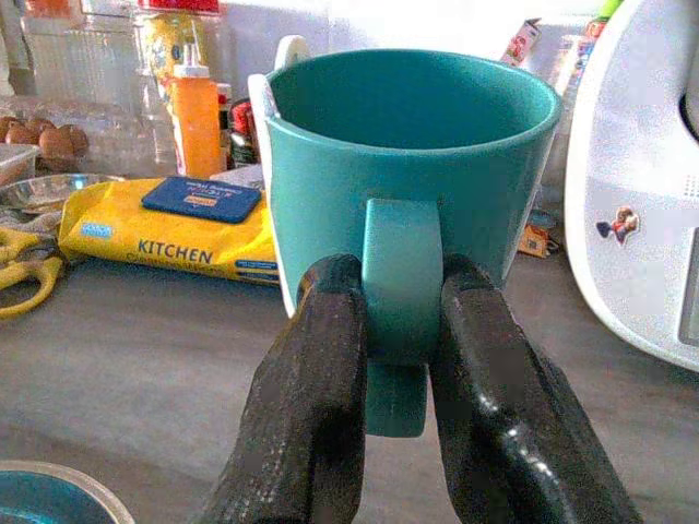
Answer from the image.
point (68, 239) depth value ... 35 cm
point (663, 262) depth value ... 29 cm
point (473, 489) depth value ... 6 cm
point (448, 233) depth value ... 10 cm
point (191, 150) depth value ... 48 cm
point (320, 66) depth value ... 14 cm
